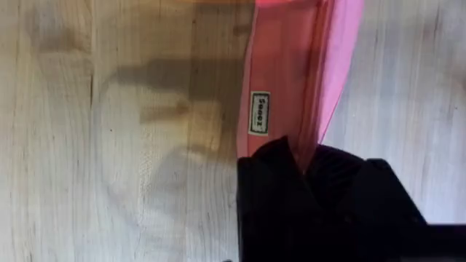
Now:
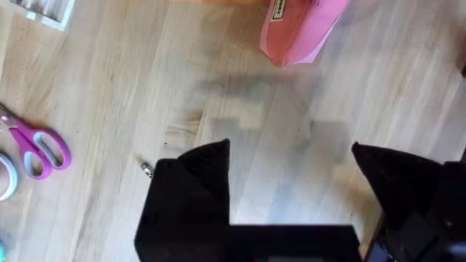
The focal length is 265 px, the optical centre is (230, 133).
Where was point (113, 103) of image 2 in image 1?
out of view
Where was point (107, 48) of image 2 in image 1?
[9, 218]
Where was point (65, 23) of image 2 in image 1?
out of view
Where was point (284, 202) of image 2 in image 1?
out of view
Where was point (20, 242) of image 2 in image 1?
out of view
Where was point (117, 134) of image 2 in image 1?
out of view
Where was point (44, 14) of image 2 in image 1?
out of view
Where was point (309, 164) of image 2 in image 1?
out of view
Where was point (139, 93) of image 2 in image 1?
out of view
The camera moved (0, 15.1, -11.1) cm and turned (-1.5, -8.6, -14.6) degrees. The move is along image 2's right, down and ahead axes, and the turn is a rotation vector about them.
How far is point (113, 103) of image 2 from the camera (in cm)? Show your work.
Same point in image 1: out of view, so can't triangulate
Estimated depth ~ 40.2 cm
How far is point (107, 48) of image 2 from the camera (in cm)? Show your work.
Same point in image 1: (9, 218)
Lens distortion: small
Without the rotation = (9, 218) rotated by (1.5, 8.6, 14.6) degrees = (59, 155)
Parallax in y = 155 - 48 = 107 px
Pixels from centre = 155 - 133 = 22 px
Depth = (focal length * move down - pixels from centre * move ahead) / parallax = (265 * 15.1 - 22 * (-11.1)) / 107 = (4001.5 - (-244.2)) / 107 = 4245.7 / 107 = 39.7 cm
